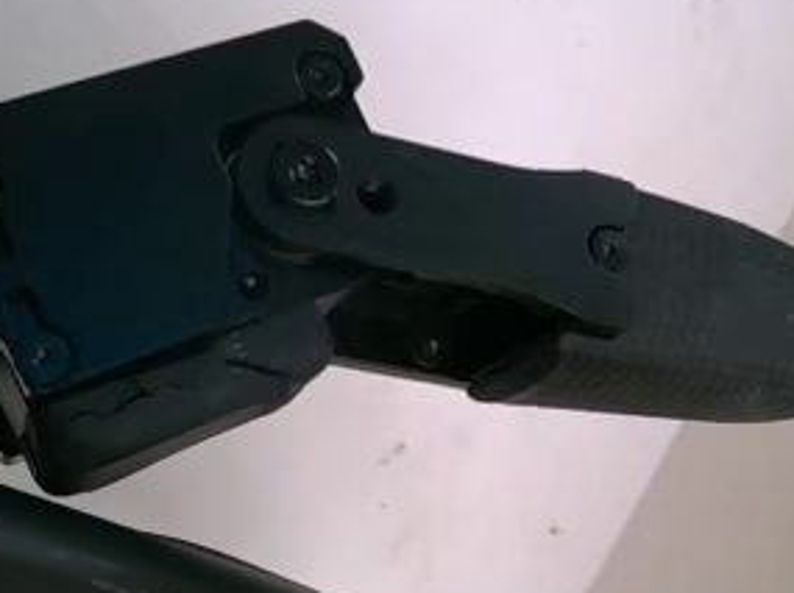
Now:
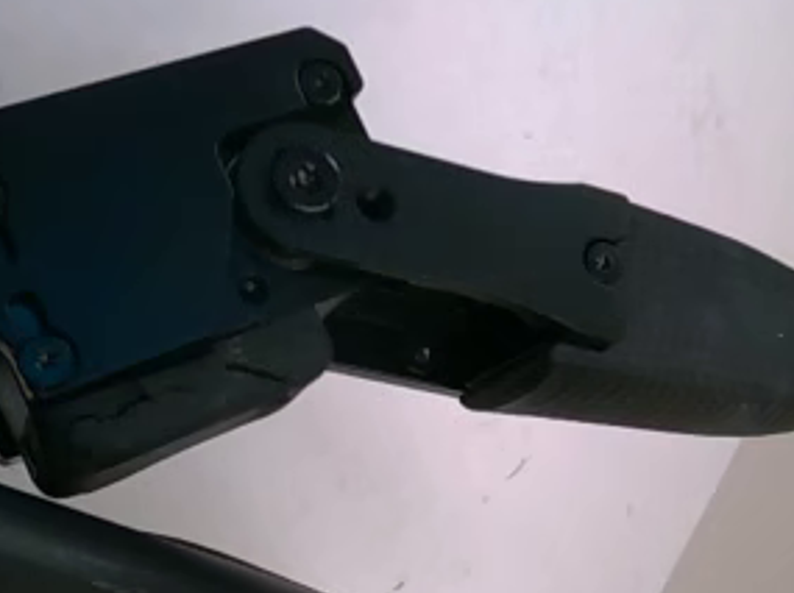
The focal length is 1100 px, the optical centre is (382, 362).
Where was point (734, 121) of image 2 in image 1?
[725, 0]
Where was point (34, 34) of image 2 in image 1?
out of view
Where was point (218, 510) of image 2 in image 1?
hidden
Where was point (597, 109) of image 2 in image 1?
out of view
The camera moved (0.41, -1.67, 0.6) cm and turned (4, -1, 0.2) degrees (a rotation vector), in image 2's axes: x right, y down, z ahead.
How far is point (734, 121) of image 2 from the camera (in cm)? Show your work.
In image 1: (725, 0)
Lens distortion: small
Without the rotation = (725, 0) rotated by (-4, 1, -0.2) degrees = (738, 80)
Parallax in y = 80 - 121 = -41 px
Pixels from centre = 80 - 362 = -282 px
Depth = (focal length · move down - pixels from centre · move ahead) / parallax = (1100 · (-1.67) - (-282) · 0.6) / (-41) = (-1837 - (-169.2)) / (-41) = -1667.8 / (-41) = 40.7 cm
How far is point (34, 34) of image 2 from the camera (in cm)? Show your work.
In image 1: out of view, so can't triangulate
Depth ≈ 17.9 cm
